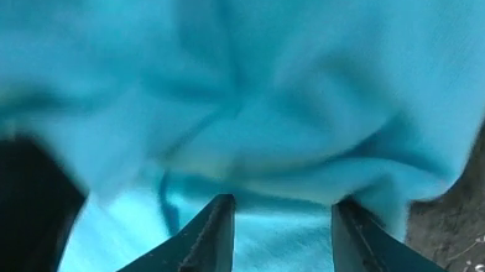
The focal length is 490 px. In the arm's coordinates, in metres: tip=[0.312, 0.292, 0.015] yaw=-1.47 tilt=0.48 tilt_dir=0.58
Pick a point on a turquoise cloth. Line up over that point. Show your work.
Turquoise cloth: pixel (270, 22)
Spot straight below the gripper: (281, 208)
Offset right in the image ≈ -0.001 m
Offset up in the image ≈ 0.057 m
Image right, in the arm's axes = (cos(yaw), sin(yaw)) = (cos(-1.47), sin(-1.47)) = (0.101, -0.995)
Image up, in the arm's axes = (-sin(yaw), cos(yaw)) = (0.995, 0.101)
Move = offset right · image right + offset up · image up = -0.001 · (0.101, -0.995) + 0.057 · (0.995, 0.101) = (0.057, 0.007) m
Goal = tip + move = (0.312, 0.292) + (0.057, 0.007) = (0.369, 0.299) m
Length of the move = √(0.057² + 0.007²) = 0.057 m
Lined up before moving (within 0.02 m)? 0.057 ≥ 0.02, so no
